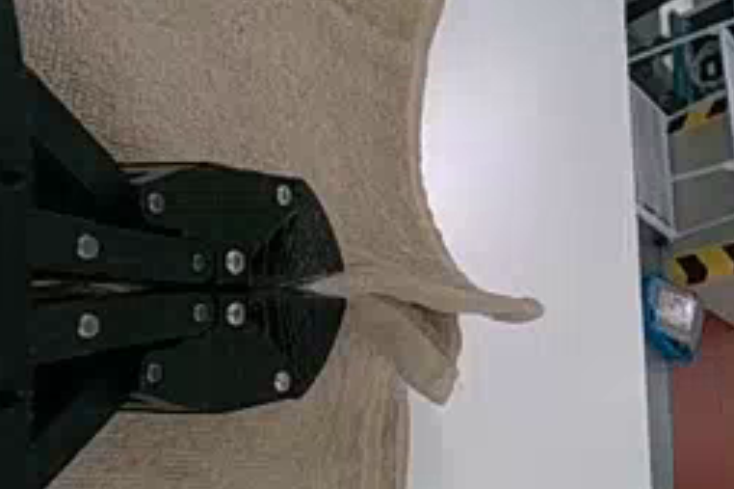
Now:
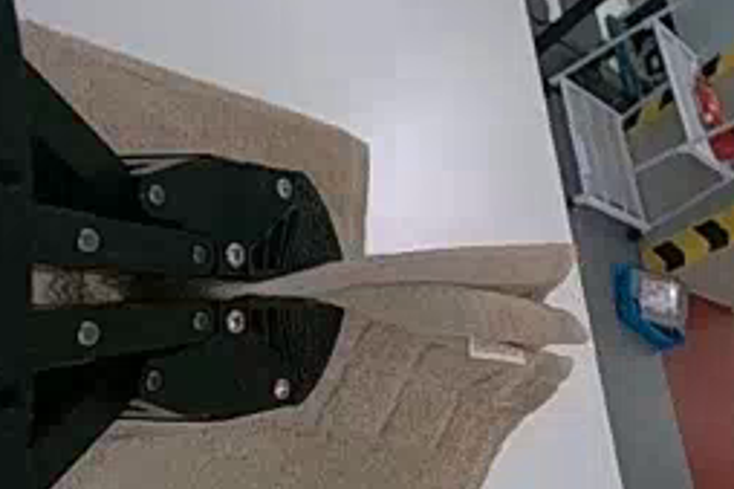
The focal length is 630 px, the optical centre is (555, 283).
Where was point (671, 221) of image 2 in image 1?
[700, 234]
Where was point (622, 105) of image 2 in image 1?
[669, 105]
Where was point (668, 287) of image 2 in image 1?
[686, 301]
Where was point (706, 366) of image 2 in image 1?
[708, 384]
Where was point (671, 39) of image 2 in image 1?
out of view
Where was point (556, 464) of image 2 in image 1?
out of view
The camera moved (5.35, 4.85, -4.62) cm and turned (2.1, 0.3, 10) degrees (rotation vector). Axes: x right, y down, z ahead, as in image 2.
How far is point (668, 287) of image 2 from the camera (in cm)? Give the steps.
Same point in image 1: (686, 301)
Lens distortion: small
Without the rotation = (686, 301) rotated by (-2.1, -0.3, -10) degrees = (686, 301)
Disparity in x = 686 − 668 = 18 px
Pixels from centre = 686 − 555 = 131 px
Depth = (focal length × move right − pixels from centre × move ahead) / disparity = (630 × 5.35 − 131 × (-4.62)) / 18 = (3370.5 − (-605.22)) / 18 = 3975.72 / 18 = 220.9 cm
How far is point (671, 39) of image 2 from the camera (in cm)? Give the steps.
Same point in image 1: out of view, so can't triangulate
Estimated depth ≈ 222.5 cm
